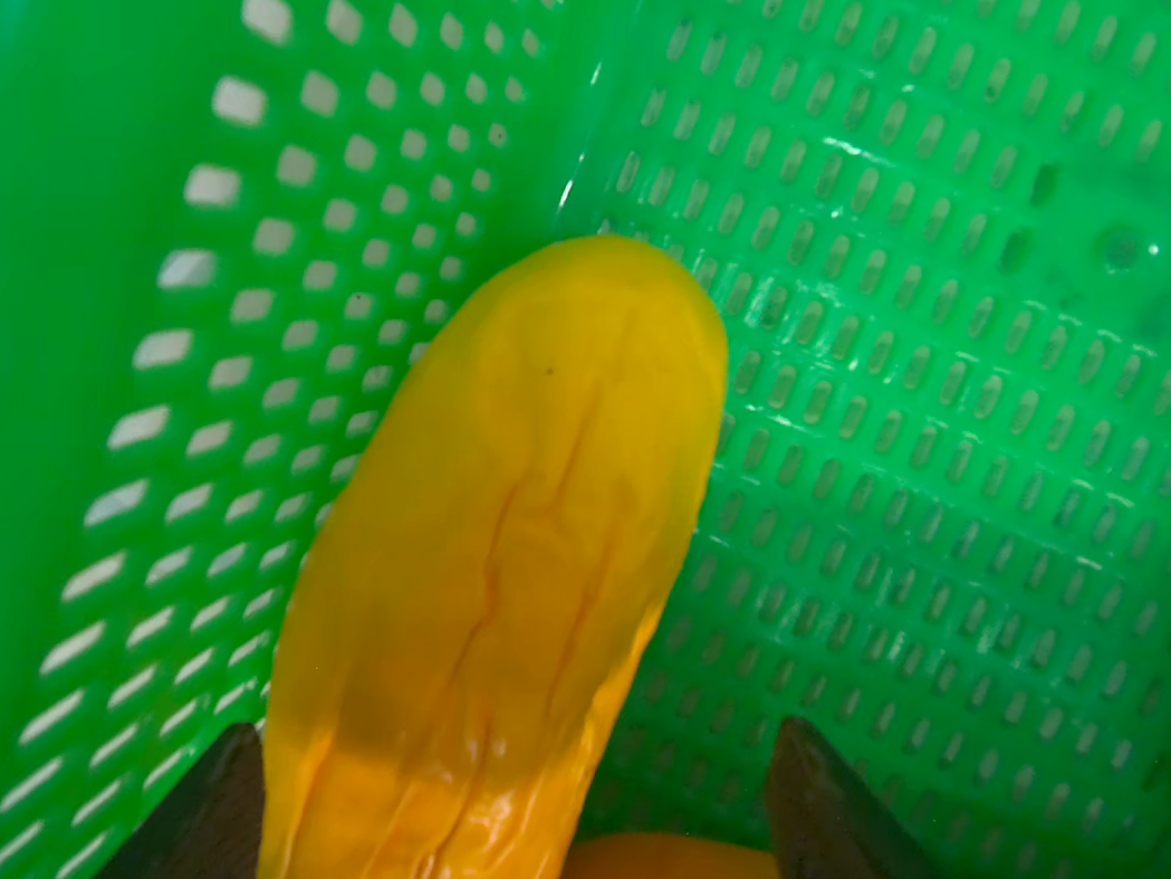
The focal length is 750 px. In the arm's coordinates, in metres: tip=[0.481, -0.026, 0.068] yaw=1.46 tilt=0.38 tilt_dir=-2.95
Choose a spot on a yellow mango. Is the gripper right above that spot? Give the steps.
Yellow mango: pixel (492, 566)
Going straight down, the gripper lands at: (529, 753)
Offset right in the image ≈ -0.005 m
Offset up in the image ≈ 0.023 m
Image right, in the arm's axes = (cos(yaw), sin(yaw)) = (cos(1.46), sin(1.46)) = (0.111, 0.994)
Image up, in the arm's axes = (-sin(yaw), cos(yaw)) = (-0.994, 0.111)
Move = offset right × image right + offset up × image up = -0.005 × (0.111, 0.994) + 0.023 × (-0.994, 0.111) = (-0.023, -0.002) m
New position = tip + move = (0.481, -0.026) + (-0.023, -0.002) = (0.458, -0.028) m
Length of the move = √((-0.023)² + (-0.002)²) = 0.023 m
Lined up (within 0.02 m)? 0.023 ≥ 0.02, so no
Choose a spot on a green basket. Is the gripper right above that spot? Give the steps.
Green basket: pixel (1073, 36)
Going straight down, the gripper lands at: (529, 753)
Offset right in the image ≈ 0.089 m
Offset up in the image ≈ 0.094 m
Image right, in the arm's axes = (cos(yaw), sin(yaw)) = (cos(1.46), sin(1.46)) = (0.111, 0.994)
Image up, in the arm's axes = (-sin(yaw), cos(yaw)) = (-0.994, 0.111)
Move = offset right × image right + offset up × image up = 0.089 × (0.111, 0.994) + 0.094 × (-0.994, 0.111) = (-0.084, 0.099) m
New position = tip + move = (0.481, -0.026) + (-0.084, 0.099) = (0.397, 0.073) m
Length of the move = √((-0.084)² + 0.099²) = 0.130 m
Lined up (within 0.02 m)? 0.130 ≥ 0.02, so no
